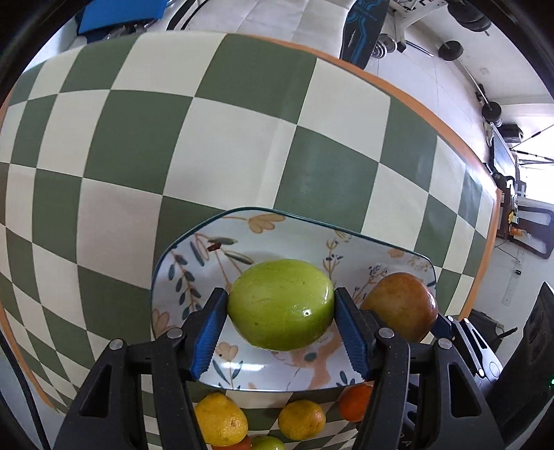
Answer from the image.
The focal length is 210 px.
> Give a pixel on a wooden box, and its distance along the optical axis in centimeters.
Not in this picture.
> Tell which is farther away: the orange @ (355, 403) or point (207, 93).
The orange @ (355, 403).
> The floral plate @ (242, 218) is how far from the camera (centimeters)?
~12.5 cm.
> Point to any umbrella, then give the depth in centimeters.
Can't see any umbrella.
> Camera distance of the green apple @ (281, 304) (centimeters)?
~10.1 cm.
